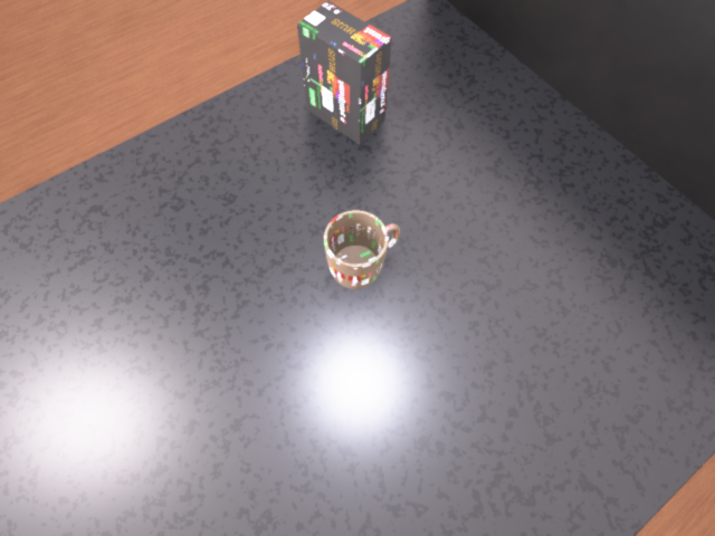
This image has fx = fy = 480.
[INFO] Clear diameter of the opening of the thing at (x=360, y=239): 82 mm
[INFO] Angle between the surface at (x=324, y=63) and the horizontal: 90°
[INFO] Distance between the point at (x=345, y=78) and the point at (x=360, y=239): 249 mm
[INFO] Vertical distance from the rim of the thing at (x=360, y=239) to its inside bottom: 89 mm
